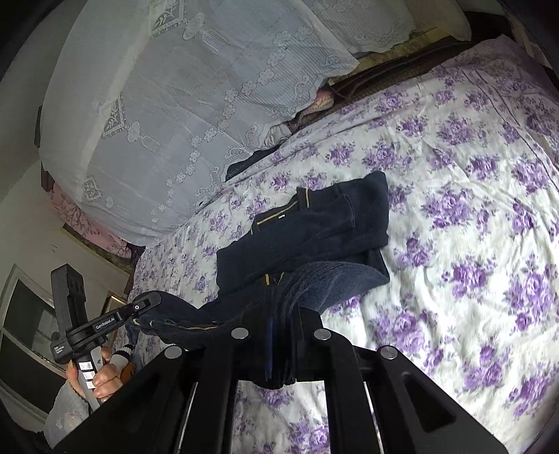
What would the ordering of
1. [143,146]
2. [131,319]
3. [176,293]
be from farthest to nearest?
[143,146] → [176,293] → [131,319]

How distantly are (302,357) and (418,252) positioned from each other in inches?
8.23

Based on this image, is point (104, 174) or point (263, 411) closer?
point (263, 411)

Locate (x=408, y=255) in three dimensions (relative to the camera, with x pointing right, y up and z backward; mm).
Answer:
(149, -22, -220)

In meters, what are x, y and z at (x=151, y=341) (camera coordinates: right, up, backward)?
(-0.414, -0.335, -0.535)

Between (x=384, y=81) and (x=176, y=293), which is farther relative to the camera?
(x=176, y=293)

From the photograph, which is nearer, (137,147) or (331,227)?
(331,227)

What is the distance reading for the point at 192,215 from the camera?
3.061ft

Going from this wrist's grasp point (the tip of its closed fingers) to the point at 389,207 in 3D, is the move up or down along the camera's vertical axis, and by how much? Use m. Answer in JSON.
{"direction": "up", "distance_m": 0.078}

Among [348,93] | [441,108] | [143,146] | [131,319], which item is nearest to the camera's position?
[131,319]

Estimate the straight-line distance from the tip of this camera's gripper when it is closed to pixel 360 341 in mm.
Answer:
142

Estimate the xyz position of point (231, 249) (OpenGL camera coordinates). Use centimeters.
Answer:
(-11.2, -2.9, -47.8)

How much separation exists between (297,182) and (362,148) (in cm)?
16.3

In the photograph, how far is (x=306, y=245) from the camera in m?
0.339

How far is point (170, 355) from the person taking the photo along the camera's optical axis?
0.063 meters

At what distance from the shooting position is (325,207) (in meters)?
0.358

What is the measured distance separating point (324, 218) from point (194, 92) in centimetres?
56.7

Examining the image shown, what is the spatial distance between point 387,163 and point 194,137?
62.0 cm

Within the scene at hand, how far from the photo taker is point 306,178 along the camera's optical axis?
0.444 metres

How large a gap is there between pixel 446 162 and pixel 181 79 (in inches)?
28.01

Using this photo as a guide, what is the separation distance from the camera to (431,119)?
27.4 cm

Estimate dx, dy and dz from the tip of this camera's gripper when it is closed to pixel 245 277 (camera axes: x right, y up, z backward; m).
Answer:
(-0.070, -0.041, -0.273)

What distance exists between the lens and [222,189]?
2.328 feet

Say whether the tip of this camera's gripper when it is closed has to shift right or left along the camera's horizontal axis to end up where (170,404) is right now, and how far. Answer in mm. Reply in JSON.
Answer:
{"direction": "left", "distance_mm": 35}

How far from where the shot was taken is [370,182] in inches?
11.86

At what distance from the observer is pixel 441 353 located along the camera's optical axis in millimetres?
138

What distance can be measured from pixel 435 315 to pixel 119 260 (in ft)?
6.708
